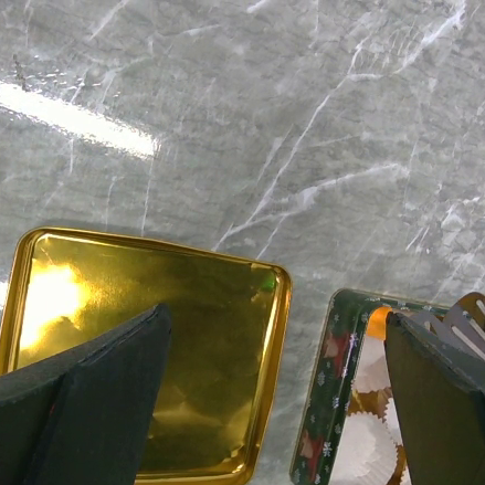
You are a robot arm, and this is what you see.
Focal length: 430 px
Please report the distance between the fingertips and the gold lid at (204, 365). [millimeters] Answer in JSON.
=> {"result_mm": 180}
